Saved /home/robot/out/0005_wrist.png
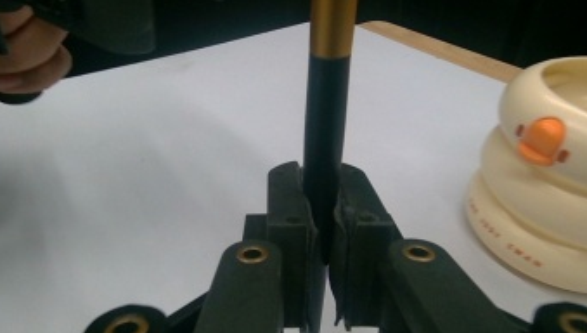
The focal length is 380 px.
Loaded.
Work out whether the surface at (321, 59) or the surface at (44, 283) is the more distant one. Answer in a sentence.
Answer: The farther one is the surface at (44, 283).
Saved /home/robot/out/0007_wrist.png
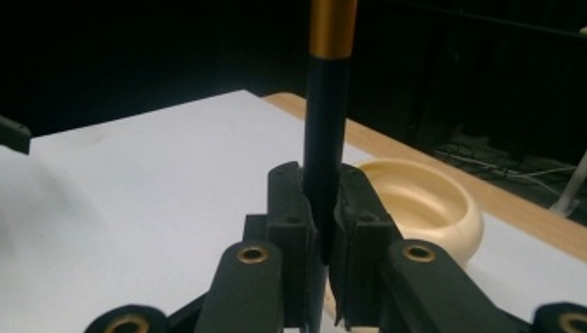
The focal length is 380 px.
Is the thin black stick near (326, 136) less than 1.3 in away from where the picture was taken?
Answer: no
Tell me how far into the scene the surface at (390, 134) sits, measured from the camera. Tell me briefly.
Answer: About 65.9 in.
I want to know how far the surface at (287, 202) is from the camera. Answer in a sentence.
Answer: I'd estimate 3.4 in.
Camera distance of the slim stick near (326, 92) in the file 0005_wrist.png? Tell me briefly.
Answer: 3.1 in or so.
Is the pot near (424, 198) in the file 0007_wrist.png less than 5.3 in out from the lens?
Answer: no
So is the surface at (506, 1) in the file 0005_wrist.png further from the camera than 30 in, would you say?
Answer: yes
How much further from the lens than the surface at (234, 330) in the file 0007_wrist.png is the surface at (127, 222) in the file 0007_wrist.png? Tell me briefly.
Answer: 11.6 in more distance.
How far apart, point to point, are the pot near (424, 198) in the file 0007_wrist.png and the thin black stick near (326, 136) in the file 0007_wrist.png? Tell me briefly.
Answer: Straight line: 9.1 in.
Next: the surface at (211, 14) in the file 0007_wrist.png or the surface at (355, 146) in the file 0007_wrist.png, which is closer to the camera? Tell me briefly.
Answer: the surface at (355, 146) in the file 0007_wrist.png
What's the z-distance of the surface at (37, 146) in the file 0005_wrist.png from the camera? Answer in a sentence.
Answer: I'd say 12.3 in.
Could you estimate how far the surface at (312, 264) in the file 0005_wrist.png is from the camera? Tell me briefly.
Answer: Estimated at 3.4 in.
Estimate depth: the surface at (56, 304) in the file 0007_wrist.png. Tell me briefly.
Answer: Looks like 10.5 in.
